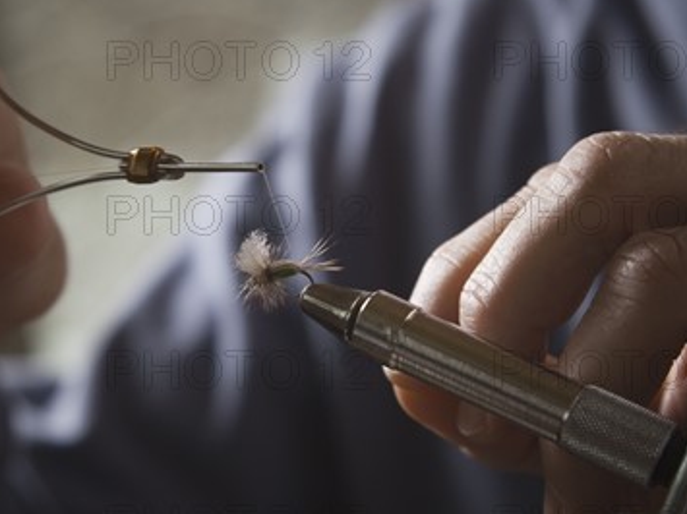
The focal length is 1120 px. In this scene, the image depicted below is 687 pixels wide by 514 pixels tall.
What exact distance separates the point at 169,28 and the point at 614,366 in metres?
0.57

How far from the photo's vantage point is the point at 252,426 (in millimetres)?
672

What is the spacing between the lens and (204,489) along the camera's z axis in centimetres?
67

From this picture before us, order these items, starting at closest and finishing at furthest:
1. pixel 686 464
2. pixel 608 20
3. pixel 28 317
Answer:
1. pixel 686 464
2. pixel 28 317
3. pixel 608 20

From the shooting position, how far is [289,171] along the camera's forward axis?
670mm

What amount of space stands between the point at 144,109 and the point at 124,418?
23 cm

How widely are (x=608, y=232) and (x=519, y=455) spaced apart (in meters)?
0.08

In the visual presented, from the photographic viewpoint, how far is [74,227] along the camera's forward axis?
0.77 m

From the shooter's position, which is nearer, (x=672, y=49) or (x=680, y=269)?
(x=680, y=269)

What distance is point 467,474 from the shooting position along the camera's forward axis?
63 cm

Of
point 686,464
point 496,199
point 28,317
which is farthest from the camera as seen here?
point 496,199

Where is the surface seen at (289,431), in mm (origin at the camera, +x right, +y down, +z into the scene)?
(-33, 106, 681)

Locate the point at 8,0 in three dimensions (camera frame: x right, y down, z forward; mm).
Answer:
(-235, -180, 782)

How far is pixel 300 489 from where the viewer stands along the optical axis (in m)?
0.69

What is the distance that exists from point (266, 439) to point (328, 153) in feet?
0.58

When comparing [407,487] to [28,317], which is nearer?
[28,317]

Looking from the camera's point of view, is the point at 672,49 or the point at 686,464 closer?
the point at 686,464

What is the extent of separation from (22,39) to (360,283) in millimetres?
369

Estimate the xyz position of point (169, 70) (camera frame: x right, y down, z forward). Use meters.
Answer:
(-0.12, -0.13, 0.78)

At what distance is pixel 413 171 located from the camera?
2.18ft

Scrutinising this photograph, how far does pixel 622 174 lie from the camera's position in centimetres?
32

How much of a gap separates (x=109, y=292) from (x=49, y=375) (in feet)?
0.42

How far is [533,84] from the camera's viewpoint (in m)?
0.67
